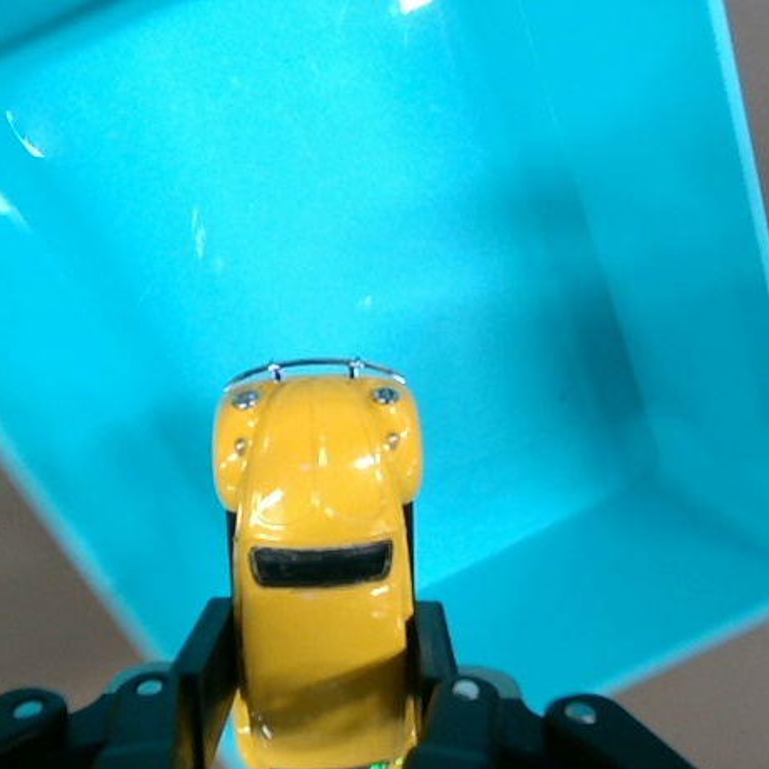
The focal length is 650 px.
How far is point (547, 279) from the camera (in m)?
0.305
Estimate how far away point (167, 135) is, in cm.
26.2
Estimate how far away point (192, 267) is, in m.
0.279
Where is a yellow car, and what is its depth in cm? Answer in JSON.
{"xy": [321, 569], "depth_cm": 13.9}
